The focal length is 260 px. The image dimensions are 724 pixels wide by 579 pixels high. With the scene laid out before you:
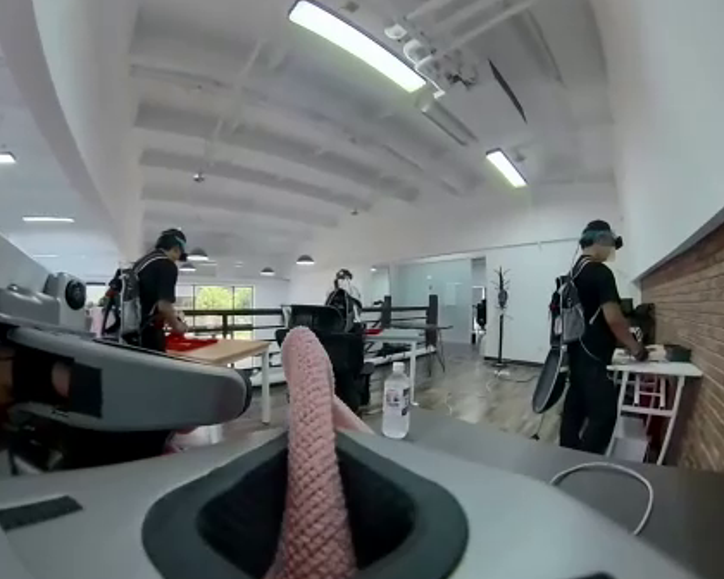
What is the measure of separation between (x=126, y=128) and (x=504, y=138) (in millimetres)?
4511

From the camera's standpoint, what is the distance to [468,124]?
243.9 centimetres

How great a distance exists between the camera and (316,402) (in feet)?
0.309

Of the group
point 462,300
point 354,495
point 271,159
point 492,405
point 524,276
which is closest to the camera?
point 354,495

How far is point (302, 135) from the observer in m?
3.460

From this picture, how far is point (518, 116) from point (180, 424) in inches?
126.46

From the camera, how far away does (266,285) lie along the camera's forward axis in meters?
4.985

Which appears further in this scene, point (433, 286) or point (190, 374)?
point (433, 286)

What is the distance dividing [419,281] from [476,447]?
205.63 inches

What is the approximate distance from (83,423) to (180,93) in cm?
362.8

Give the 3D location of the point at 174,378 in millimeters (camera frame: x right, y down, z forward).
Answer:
(-74, 36, 84)

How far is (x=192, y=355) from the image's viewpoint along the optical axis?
1381 mm

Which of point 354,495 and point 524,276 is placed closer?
point 354,495

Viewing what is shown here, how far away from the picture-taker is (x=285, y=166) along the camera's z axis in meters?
4.106

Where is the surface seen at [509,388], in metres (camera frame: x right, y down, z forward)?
(2.045, 1.316, 3.296)

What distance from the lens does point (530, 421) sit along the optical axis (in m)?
2.244

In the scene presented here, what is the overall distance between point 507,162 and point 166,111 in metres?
4.449

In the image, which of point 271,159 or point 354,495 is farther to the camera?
point 271,159

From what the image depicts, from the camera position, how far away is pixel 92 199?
1730mm

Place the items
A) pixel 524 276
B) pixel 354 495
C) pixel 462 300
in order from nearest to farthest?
1. pixel 354 495
2. pixel 524 276
3. pixel 462 300

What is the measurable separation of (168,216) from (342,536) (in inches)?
234.90

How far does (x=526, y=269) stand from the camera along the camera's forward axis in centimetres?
435.0

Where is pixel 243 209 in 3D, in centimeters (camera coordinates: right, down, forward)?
(-234.5, -166.0, 479.4)
